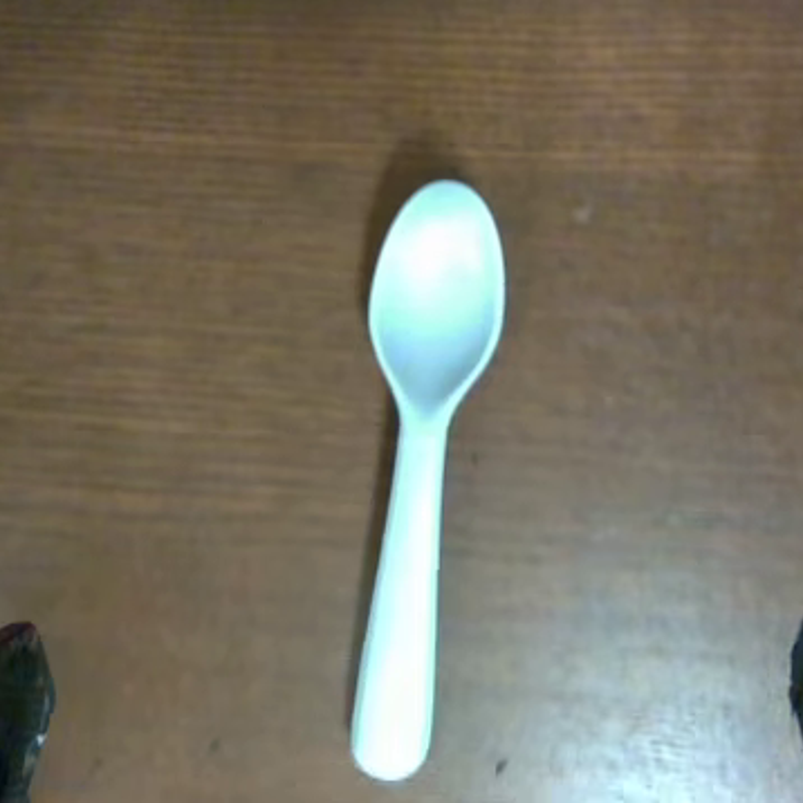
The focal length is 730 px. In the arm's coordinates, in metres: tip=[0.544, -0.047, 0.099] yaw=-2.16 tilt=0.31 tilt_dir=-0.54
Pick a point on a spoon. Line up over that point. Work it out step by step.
Spoon: pixel (436, 297)
Where the gripper would land: (408, 490)
Gap right in the image ≈ 0.007 m
Gap up in the image ≈ 0.049 m
Image right, in the arm's axes = (cos(yaw), sin(yaw)) = (cos(-2.16), sin(-2.16)) = (-0.556, -0.831)
Image up, in the arm's axes = (-sin(yaw), cos(yaw)) = (0.831, -0.556)
Move = gap right × image right + gap up × image up = 0.007 × (-0.556, -0.831) + 0.049 × (0.831, -0.556) = (0.037, -0.033) m
New position = tip + move = (0.544, -0.047) + (0.037, -0.033) = (0.581, -0.080) m
Distance to move = √(0.037² + (-0.033)²) = 0.050 m
Already lined up (within 0.02 m)? 0.050 ≥ 0.02, so no
